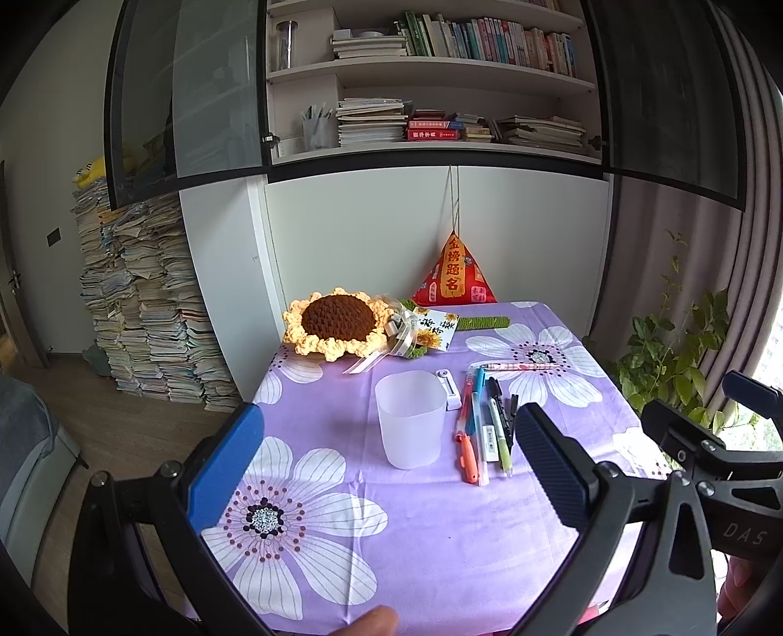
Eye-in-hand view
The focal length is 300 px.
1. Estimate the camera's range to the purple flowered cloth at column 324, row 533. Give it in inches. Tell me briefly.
It's about 9.7 in away.
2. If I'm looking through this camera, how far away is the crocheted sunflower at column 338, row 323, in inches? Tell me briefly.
Depth: 19.7 in.
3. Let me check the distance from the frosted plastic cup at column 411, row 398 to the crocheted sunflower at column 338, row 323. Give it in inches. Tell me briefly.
Straight line: 8.5 in.
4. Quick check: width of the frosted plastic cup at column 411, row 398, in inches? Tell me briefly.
That'd be about 2.6 in.
